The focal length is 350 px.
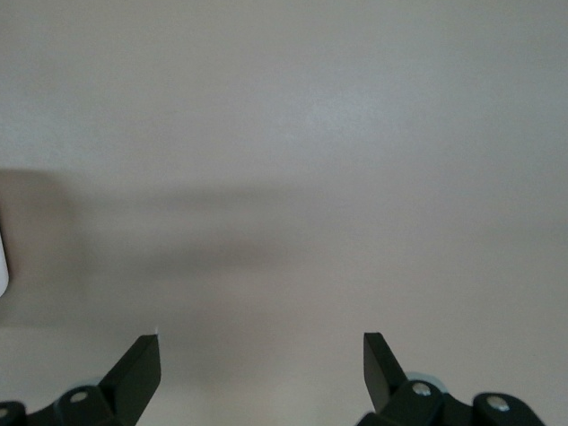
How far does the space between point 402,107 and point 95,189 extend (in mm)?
478

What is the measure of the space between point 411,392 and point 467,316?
1.785ft

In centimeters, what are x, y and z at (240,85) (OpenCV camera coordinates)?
(-6.2, -18.4, 50.0)

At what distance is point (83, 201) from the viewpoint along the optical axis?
53.6 centimetres

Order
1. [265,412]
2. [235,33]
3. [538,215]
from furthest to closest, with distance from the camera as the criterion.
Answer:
[265,412] → [538,215] → [235,33]

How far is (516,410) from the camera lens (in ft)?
0.30

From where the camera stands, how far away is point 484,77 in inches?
19.45

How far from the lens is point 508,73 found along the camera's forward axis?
0.49 meters

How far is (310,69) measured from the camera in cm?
49.5

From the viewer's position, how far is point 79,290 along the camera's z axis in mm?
564

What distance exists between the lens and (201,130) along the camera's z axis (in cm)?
51.3

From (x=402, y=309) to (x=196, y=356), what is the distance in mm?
351

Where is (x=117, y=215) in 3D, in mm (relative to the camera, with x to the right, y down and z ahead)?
(-260, 4, 539)

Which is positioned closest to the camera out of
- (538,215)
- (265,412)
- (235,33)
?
(235,33)

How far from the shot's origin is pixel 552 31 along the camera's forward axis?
48.2 cm

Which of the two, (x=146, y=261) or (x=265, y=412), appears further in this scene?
(x=265, y=412)

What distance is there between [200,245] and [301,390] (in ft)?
1.00

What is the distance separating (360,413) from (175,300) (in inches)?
14.79

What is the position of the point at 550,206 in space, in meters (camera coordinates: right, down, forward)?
(0.411, -0.010, 0.529)

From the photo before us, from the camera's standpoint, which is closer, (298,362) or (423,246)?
(423,246)

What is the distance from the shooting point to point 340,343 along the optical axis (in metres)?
0.58

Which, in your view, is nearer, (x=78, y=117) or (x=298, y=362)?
(x=78, y=117)

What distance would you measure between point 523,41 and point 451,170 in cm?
20.0
